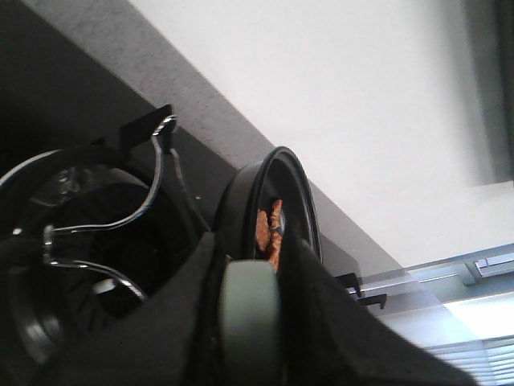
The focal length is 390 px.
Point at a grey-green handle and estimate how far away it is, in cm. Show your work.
Position in the image: (250, 314)
Edge pixels: (219, 324), (279, 322)
Span in pixels = sqrt((279 - 219)^2 + (324 - 322)^2) = 60 px
Real span ≈ 1.4 cm
Distance from the camera = focal length * real span / span in pixels = 390 * 1.4 / 60 = 9.1 cm
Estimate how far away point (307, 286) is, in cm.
9.1
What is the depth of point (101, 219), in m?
0.244
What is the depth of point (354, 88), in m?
0.501
